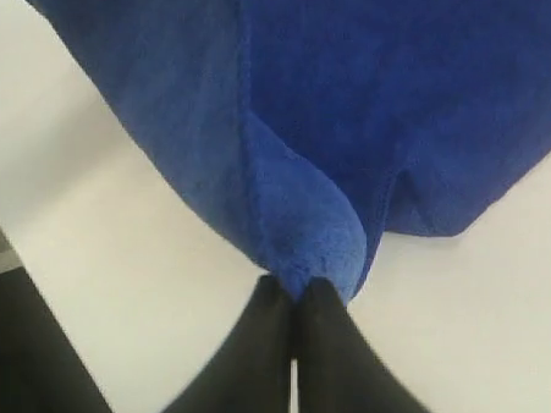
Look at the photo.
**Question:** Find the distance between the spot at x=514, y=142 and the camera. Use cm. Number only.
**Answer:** 35.8

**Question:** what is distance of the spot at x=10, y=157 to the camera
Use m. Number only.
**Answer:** 0.435

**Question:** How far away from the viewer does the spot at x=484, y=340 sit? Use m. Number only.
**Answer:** 0.350

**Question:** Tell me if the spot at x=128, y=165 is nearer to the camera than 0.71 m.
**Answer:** yes

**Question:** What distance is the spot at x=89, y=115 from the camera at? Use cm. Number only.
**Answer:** 42.5

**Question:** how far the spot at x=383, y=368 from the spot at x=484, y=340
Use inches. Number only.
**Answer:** 11.4

